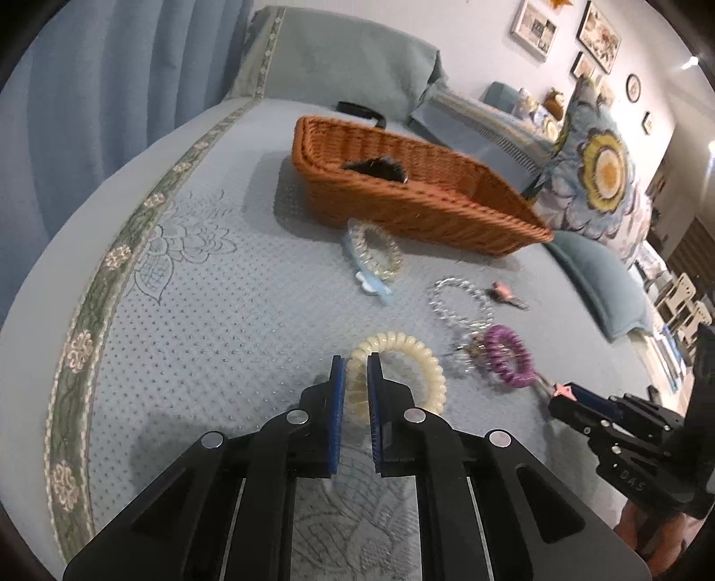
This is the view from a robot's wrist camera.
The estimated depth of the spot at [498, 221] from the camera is 22 cm.
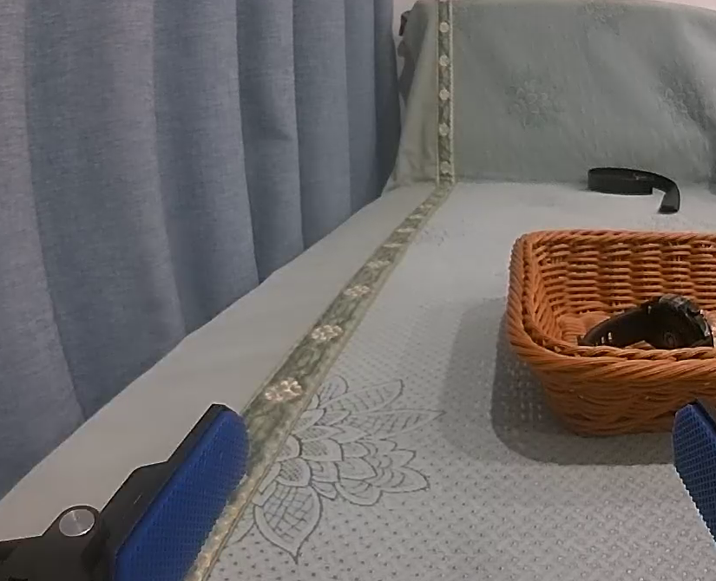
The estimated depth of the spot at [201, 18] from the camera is 55 cm.
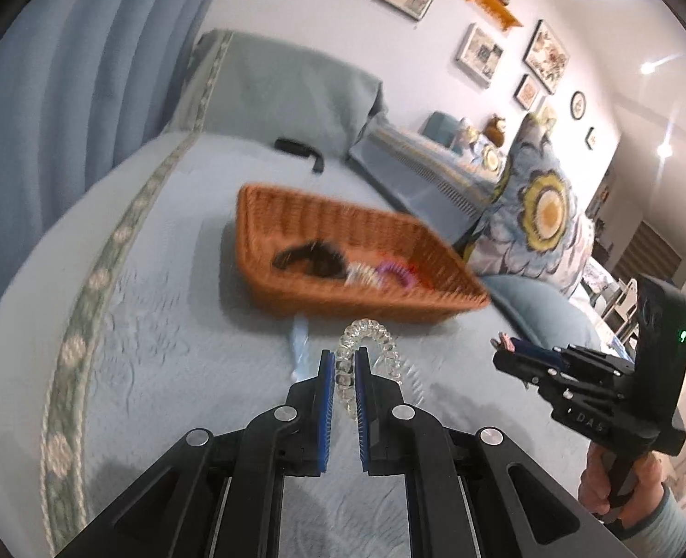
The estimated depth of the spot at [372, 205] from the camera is 72 cm.
